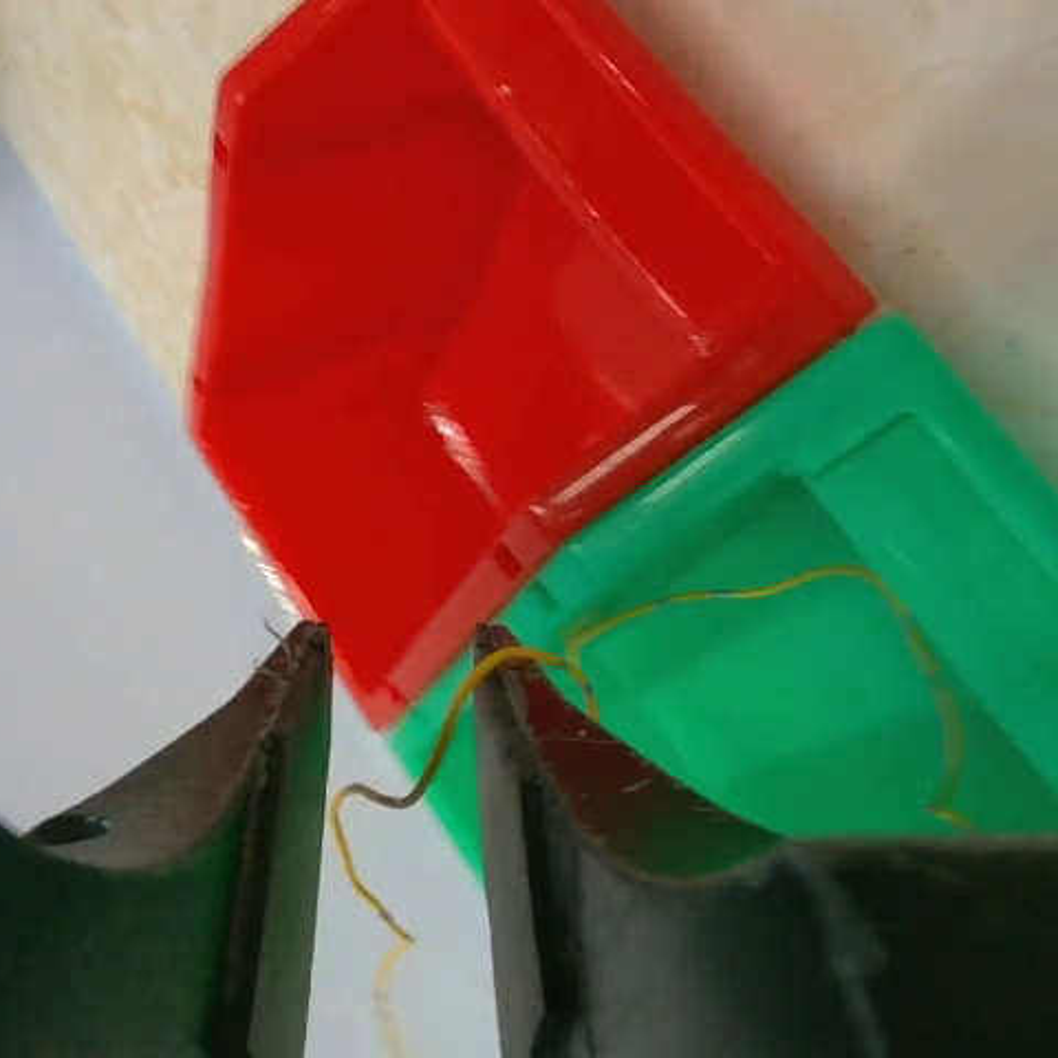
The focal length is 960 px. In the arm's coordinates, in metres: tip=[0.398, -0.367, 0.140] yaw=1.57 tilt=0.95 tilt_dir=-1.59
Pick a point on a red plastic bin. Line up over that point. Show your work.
Red plastic bin: at (521, 281)
Going straight down, the gripper lands at: (598, 537)
Error right in the image ≈ -0.098 m
Error up in the image ≈ -0.030 m, ignoring height (the point only appears above the landing spot because of the viewpoint)
Image right, in the arm's axes = (cos(yaw), sin(yaw)) = (cos(1.57), sin(1.57)) = (0.001, 1.000)
Image up, in the arm's axes = (-sin(yaw), cos(yaw)) = (-1.000, 0.001)
Move = error right * image right + error up * image up = -0.098 * (0.001, 1.000) + (-0.030) * (-1.000, 0.001) = (0.030, -0.098) m
New position = tip + move = (0.398, -0.367) + (0.030, -0.098) = (0.428, -0.465) m
Length of the move = sqrt(0.030^2 + (-0.098)^2) = 0.102 m
Already lined up (within 0.02 m)? 0.102 >= 0.02, so no
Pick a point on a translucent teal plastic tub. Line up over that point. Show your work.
Translucent teal plastic tub: at (865, 472)
Going straight down, the gripper lands at: (598, 537)
Error right in the image ≈ 0.024 m
Error up in the image ≈ 0.015 m
Image right, in the arm's axes = (cos(yaw), sin(yaw)) = (cos(1.57), sin(1.57)) = (0.001, 1.000)
Image up, in the arm's axes = (-sin(yaw), cos(yaw)) = (-1.000, 0.001)
Move = error right * image right + error up * image up = 0.024 * (0.001, 1.000) + 0.015 * (-1.000, 0.001) = (-0.015, 0.024) m
New position = tip + move = (0.398, -0.367) + (-0.015, 0.024) = (0.383, -0.343) m
Length of the move = sqrt((-0.015)^2 + 0.024^2) = 0.028 m
Already lined up (within 0.02 m)? 0.028 >= 0.02, so no
